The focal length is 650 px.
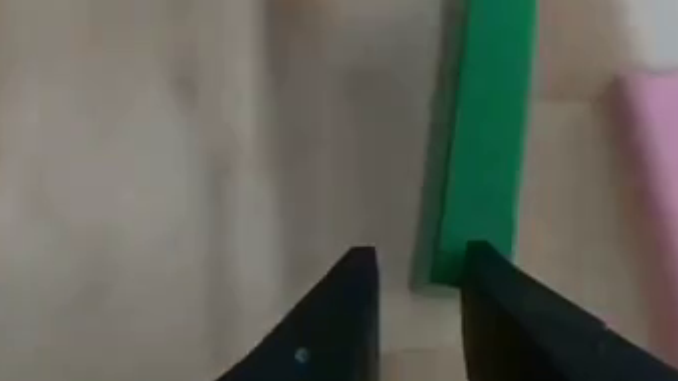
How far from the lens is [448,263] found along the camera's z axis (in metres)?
0.109

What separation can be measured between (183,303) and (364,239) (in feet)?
0.115

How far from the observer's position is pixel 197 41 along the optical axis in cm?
13.1

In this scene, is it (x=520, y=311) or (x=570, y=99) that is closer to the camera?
(x=520, y=311)

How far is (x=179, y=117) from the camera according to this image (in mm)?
128

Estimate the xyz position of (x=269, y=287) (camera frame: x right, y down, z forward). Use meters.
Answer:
(-0.013, 0.018, 0.123)

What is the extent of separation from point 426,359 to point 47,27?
0.098m

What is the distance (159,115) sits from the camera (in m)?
0.127

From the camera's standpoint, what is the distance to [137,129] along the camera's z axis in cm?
12.7

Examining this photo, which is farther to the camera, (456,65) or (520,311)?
(456,65)

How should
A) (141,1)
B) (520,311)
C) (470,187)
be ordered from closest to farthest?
(520,311)
(470,187)
(141,1)

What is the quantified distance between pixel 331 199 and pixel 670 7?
0.089 metres

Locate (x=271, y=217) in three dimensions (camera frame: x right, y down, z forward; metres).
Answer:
(-0.012, 0.005, 0.125)

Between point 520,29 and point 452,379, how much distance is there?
66mm

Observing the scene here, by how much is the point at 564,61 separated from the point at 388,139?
43 mm

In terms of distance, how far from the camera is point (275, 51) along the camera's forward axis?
0.434 ft

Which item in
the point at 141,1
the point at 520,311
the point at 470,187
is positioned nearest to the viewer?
the point at 520,311

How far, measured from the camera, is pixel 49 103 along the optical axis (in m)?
0.126

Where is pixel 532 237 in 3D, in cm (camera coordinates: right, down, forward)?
(3.9, 0.9, 12.8)

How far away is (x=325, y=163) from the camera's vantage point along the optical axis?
0.420 feet

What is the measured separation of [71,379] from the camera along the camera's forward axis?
11.7cm

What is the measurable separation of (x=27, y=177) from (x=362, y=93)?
0.065 m

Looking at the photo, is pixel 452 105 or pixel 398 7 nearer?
pixel 452 105
